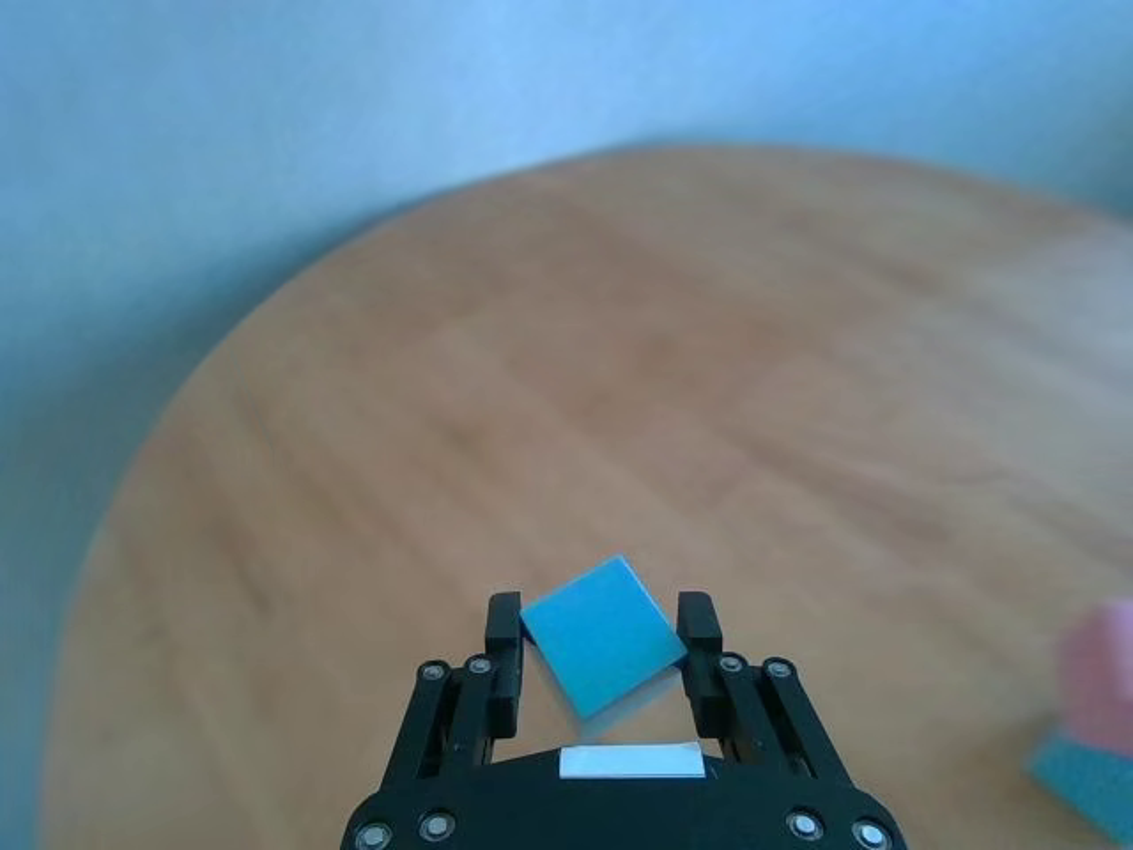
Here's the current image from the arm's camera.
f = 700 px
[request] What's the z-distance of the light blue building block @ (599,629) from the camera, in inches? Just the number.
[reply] 6.6
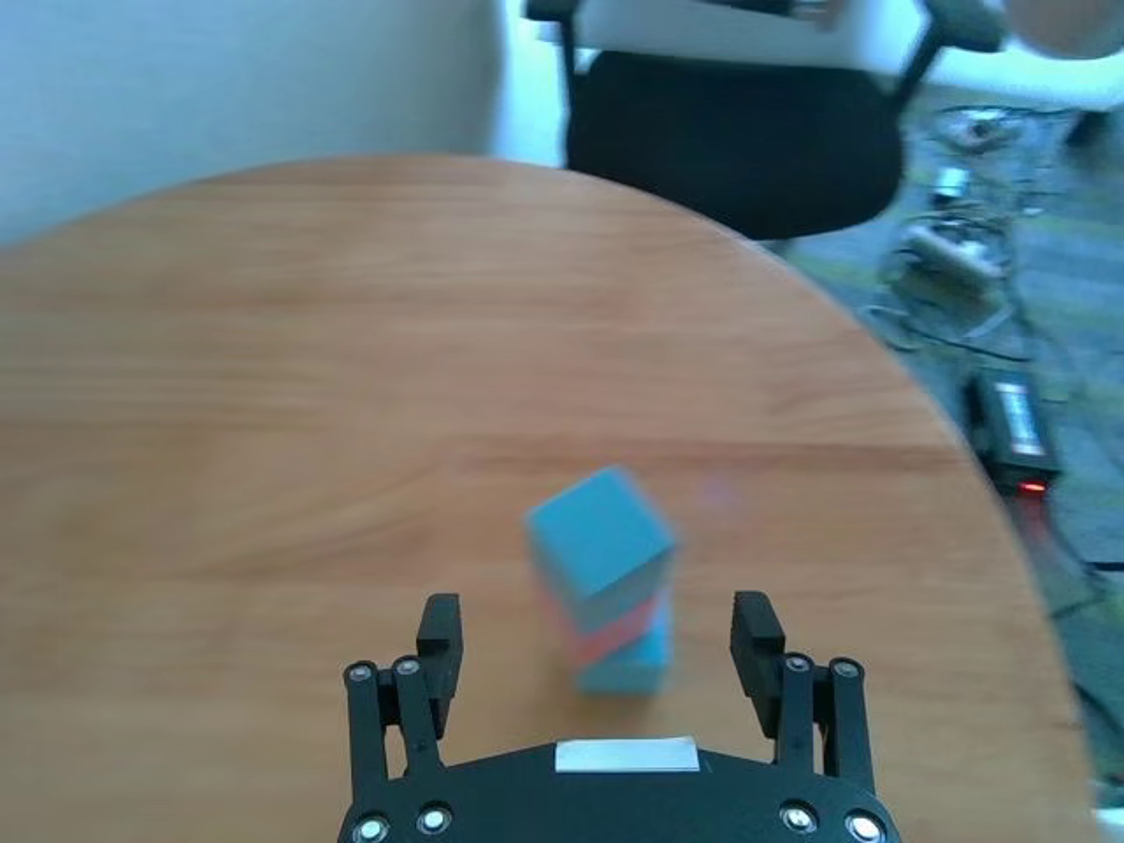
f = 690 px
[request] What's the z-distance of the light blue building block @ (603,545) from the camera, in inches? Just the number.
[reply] 7.4
